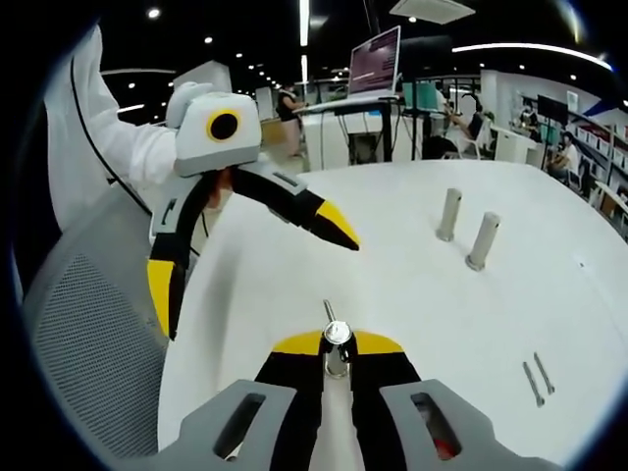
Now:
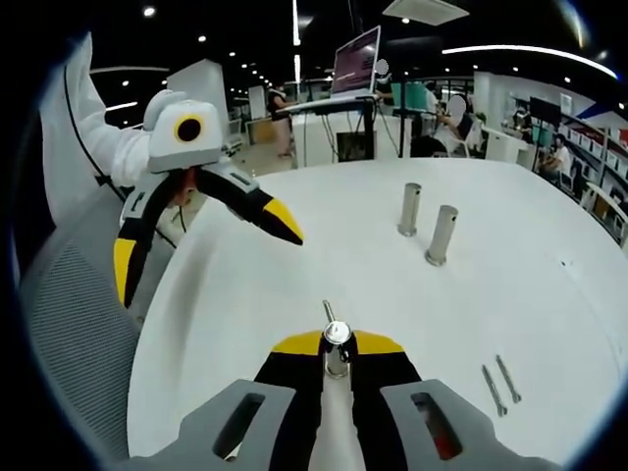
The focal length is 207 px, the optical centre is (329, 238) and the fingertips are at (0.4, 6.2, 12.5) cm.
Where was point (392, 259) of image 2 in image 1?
[437, 265]
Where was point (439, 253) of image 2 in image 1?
[479, 258]
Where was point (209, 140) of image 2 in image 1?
[247, 137]
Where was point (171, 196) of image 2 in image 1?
[205, 201]
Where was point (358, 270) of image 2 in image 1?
[406, 276]
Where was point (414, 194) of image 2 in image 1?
[456, 200]
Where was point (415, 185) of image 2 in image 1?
[457, 192]
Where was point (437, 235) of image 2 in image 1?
[479, 241]
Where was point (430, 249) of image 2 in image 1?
[471, 255]
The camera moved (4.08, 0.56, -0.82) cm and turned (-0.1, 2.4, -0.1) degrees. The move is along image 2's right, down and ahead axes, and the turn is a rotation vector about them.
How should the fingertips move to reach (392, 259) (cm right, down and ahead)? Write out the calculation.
Same point in image 1: (437, 265)
Lens distortion: too large to triangulate
Estimated depth ~ 22.1 cm
Right of the camera ~ 7.1 cm
Down from the camera ~ 2.3 cm
From the fingertips = (right, down, depth) - fingertips = (7.1, 2.3, 22.1) - (0.4, 6.2, 12.5) = (6.7, -3.9, 9.6) cm
Between the fingers? no
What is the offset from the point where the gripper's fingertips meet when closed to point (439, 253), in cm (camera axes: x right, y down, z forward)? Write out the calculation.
Same point in image 1: (479, 258)
Lens distortion: too large to triangulate
Estimated depth ~ 20.1 cm
Right of the camera ~ 11.8 cm
Down from the camera ~ 1.6 cm
From the fingertips = (right, down, depth) - fingertips = (11.8, 1.6, 20.1) - (0.4, 6.2, 12.5) = (11.4, -4.6, 7.6) cm
Between the fingers? no
